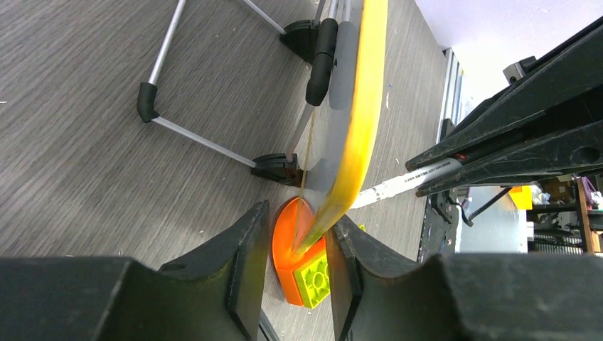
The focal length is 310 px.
Q1. Is a rightward move of the white marker at (404, 182) required to bring it in line with the stationary gripper?
A1. no

Q2. I need the image direction: is the lime-green studded brick at (311, 273) up or down from the white marker at (404, 182) in this shot?
A2. down

Q3. Left or right: which way does the white marker at (404, 182) travel to reach the lime-green studded brick at (311, 273) in this shot?
A3. left

